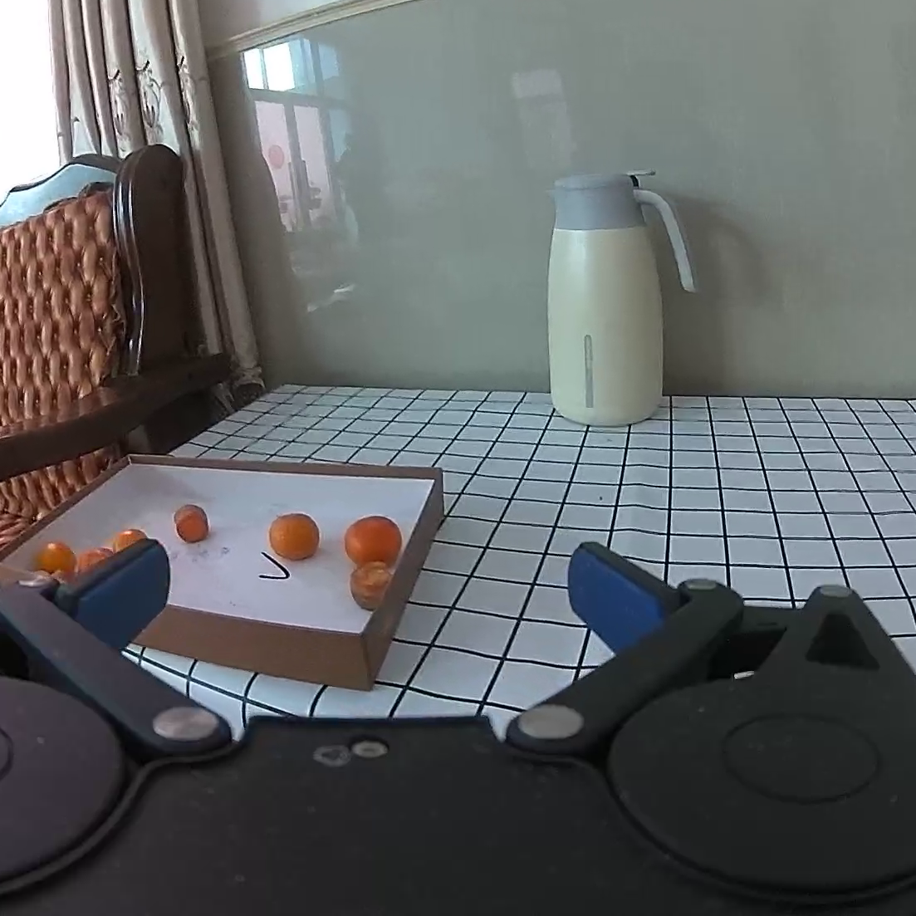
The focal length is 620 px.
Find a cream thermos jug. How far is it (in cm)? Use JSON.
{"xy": [604, 295], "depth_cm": 60.6}
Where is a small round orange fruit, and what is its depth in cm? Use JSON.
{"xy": [295, 535], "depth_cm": 47.2}
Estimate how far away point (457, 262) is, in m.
0.807
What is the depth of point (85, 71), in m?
0.865
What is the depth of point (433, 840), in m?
0.042
